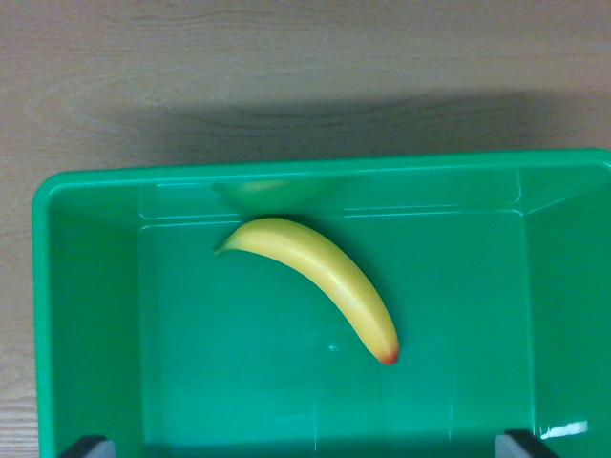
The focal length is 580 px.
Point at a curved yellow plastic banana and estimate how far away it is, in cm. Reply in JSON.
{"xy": [279, 239], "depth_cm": 48.7}
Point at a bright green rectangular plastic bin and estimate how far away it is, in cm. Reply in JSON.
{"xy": [177, 350], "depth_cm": 52.0}
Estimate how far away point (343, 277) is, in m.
0.48
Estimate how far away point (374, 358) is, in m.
0.51
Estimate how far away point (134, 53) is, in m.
0.53
